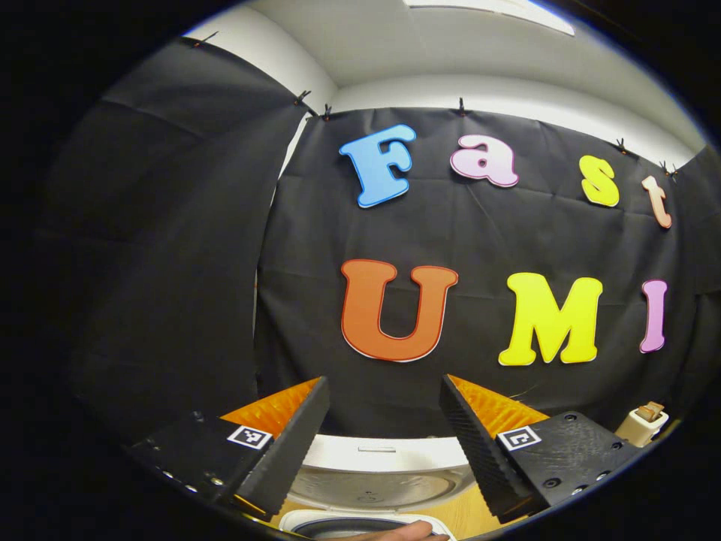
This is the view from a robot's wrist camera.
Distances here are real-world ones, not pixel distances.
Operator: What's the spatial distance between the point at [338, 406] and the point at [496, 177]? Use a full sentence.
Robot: The distance from the point at [338, 406] to the point at [496, 177] is 37.1 inches.
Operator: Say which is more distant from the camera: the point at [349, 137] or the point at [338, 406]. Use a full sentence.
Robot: Of the two, the point at [349, 137] and the point at [338, 406], the farther is the point at [349, 137].
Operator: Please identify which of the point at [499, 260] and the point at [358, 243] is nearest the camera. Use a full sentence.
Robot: Between the point at [358, 243] and the point at [499, 260], the nearer to the camera turns out to be the point at [499, 260].
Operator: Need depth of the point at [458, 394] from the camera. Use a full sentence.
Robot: The range from the camera to the point at [458, 394] is 4.3 inches.
